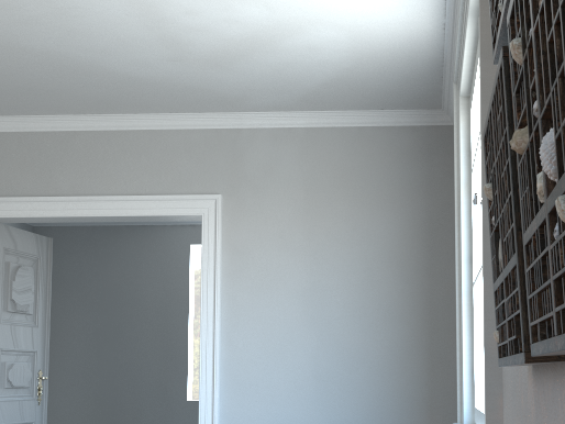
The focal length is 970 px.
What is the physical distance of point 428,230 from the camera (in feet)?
20.6

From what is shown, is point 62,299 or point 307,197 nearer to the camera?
point 307,197

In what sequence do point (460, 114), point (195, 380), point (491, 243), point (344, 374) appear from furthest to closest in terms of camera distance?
point (195, 380)
point (344, 374)
point (460, 114)
point (491, 243)

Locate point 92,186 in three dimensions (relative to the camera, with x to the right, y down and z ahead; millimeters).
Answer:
(-1244, -165, 6653)

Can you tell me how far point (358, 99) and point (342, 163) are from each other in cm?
49

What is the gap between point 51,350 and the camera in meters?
10.7

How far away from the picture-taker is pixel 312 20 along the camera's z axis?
482 cm

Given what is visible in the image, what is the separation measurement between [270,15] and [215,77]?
3.47 ft

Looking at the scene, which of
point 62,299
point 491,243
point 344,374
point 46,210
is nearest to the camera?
point 491,243

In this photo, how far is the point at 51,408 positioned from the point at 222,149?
5.16m

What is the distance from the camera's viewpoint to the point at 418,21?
479cm

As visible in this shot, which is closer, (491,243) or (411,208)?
(491,243)

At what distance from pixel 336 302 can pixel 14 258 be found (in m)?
2.38

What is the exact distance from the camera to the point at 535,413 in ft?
5.18

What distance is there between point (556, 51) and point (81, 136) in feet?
20.2

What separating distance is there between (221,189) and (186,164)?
0.96 feet

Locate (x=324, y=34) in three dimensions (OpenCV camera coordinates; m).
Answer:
(0.22, -0.90, 5.01)

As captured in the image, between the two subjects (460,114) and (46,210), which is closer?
(460,114)

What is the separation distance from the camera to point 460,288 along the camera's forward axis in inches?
192

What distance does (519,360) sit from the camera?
1.26 metres

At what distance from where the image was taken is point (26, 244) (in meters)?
7.25

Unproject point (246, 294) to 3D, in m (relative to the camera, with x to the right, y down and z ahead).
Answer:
(-0.23, 0.54, 6.38)

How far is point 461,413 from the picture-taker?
15.6 feet
